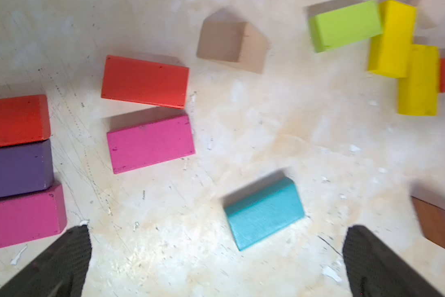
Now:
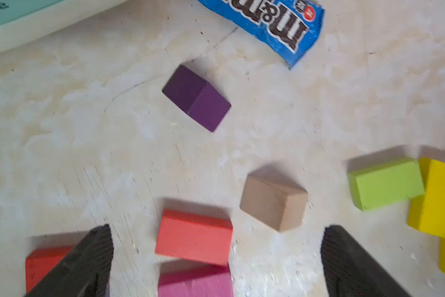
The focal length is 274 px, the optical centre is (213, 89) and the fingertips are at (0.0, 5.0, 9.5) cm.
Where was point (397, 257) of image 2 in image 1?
[358, 104]
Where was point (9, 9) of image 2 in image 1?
out of view
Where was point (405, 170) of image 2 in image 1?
[364, 8]
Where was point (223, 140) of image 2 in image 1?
out of view
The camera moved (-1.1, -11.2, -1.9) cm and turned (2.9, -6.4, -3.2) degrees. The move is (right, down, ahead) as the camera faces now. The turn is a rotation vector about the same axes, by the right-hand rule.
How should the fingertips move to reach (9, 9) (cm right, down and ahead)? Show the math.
Same point in image 1: out of view, so can't triangulate
Depth by eye ≈ 18.7 cm
Right of the camera ≈ -14.0 cm
Down from the camera ≈ -5.1 cm
Offset = (right, down, depth) − fingertips = (-14.0, -5.1, 18.7) − (0.0, 5.0, 9.5) = (-14.0, -10.1, 9.2) cm
Between the fingers? no
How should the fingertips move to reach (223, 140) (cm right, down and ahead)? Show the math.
Same point in image 1: out of view, so can't triangulate
Depth by eye ≈ 24.6 cm
Right of the camera ≈ 0.9 cm
Down from the camera ≈ 4.3 cm
Offset = (right, down, depth) − fingertips = (0.9, 4.3, 24.6) − (0.0, 5.0, 9.5) = (0.9, -0.7, 15.1) cm
Between the fingers? no
